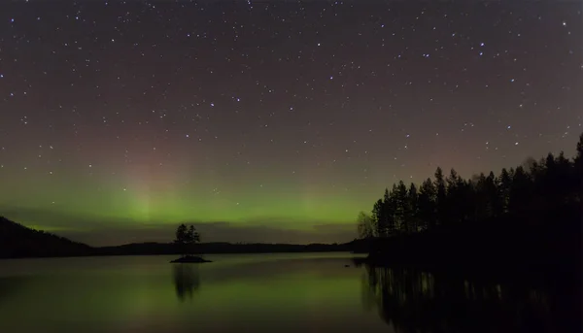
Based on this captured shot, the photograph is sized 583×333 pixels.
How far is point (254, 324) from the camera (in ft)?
76.8

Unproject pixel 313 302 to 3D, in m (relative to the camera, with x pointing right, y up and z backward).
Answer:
(1.58, -9.81, -31.84)

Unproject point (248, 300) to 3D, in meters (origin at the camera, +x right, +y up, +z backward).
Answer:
(-3.30, -10.23, -33.69)

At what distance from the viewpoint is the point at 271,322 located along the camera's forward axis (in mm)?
24016

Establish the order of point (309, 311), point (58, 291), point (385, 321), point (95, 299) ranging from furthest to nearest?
point (58, 291)
point (95, 299)
point (309, 311)
point (385, 321)

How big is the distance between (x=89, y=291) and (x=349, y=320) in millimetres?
31606

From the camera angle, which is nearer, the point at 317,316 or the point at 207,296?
the point at 317,316

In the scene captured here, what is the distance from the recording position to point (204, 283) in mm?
52375

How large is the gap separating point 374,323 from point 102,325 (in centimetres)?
1490

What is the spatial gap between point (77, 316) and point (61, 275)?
57772mm

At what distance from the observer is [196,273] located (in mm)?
74312

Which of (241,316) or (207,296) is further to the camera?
(207,296)

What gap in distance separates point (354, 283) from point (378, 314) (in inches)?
745

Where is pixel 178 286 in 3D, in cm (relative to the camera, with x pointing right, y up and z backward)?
(-1232, -1312, -4806)

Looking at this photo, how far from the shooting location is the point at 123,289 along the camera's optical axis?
46031 mm

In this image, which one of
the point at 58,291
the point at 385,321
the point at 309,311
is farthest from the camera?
the point at 58,291

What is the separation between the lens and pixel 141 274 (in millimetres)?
77312

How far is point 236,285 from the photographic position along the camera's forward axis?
46.8m

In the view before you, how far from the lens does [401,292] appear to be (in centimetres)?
3388

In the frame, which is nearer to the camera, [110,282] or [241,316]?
[241,316]

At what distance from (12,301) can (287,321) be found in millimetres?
25613

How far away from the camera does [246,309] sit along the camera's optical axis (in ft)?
95.8

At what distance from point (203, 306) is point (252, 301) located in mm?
3747
